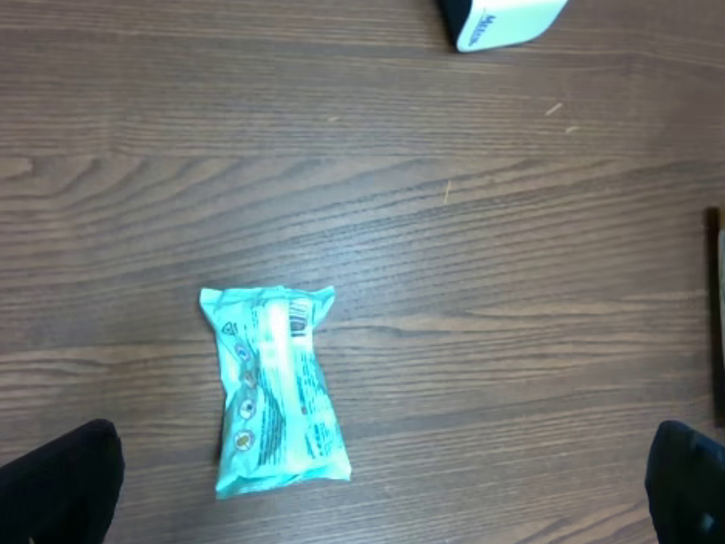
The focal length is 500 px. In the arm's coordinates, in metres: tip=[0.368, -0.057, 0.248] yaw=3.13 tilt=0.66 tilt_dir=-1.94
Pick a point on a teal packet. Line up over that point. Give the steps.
Teal packet: pixel (283, 450)
Where the gripper would land: (276, 381)
Error right in the image ≈ 0.006 m
Error up in the image ≈ -0.041 m
Image right, in the arm's axes = (cos(yaw), sin(yaw)) = (cos(3.13), sin(3.13)) = (-1.000, 0.012)
Image up, in the arm's axes = (-sin(yaw), cos(yaw)) = (-0.012, -1.000)
Move = error right × image right + error up × image up = 0.006 × (-1.000, 0.012) + (-0.041) × (-0.012, -1.000) = (-0.006, 0.041) m
Target = tip + move = (0.368, -0.057) + (-0.006, 0.041) = (0.362, -0.016) m
Distance to move = √((-0.006)² + 0.041²) = 0.041 m
Lined up before the move (within 0.02 m)? 0.041 ≥ 0.02, so no
